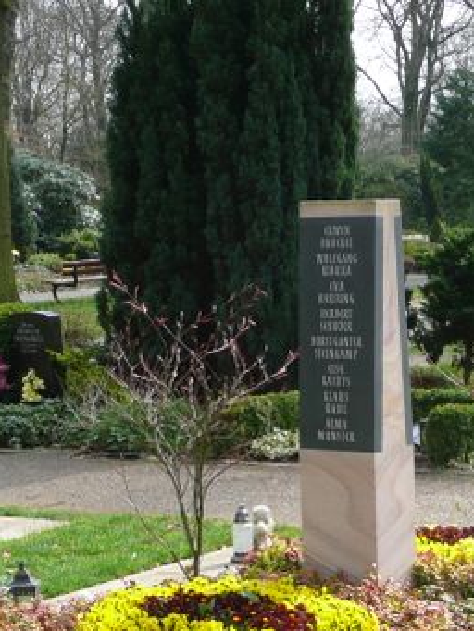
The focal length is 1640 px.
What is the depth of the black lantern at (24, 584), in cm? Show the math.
Opposite edges: (20, 561), (20, 603)
True size ≈ 25.3 cm
Size in pixels = 603 - 561 = 42 px
Depth = focal length × true size / size in pixels = 1640 × 25.3 / 42 = 987.9 cm
